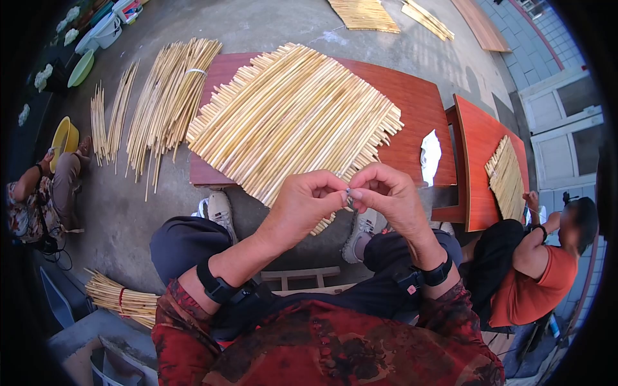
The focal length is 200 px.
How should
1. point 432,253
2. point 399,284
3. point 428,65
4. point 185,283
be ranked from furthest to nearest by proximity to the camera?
point 428,65, point 399,284, point 432,253, point 185,283

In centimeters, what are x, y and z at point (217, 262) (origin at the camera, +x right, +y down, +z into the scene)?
(-11.0, 8.5, 20.7)

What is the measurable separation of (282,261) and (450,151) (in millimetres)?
763

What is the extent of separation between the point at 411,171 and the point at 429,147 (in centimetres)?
11.2

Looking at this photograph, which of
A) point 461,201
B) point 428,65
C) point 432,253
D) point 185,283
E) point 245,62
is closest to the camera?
point 185,283

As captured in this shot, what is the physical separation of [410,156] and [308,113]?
0.354 m

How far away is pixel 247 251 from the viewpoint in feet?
0.674

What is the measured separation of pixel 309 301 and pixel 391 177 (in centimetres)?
26.7

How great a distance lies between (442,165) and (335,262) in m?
0.541

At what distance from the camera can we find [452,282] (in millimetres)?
241

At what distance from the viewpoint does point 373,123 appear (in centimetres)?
54.2

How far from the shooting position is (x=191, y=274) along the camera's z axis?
0.203m

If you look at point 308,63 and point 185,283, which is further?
point 308,63

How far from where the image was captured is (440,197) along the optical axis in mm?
814

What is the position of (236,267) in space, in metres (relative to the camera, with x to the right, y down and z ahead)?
(-0.083, 0.086, 0.203)

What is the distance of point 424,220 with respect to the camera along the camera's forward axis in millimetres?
221

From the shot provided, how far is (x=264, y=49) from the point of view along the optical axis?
735 mm

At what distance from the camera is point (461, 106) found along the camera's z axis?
567mm

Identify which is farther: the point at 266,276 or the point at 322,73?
the point at 266,276

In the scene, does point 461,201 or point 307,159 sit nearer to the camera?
point 307,159

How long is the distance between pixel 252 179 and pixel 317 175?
0.292 metres

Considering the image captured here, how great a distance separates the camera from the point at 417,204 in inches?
8.60

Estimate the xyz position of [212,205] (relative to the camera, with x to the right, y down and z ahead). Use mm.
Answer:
(-332, 49, 621)
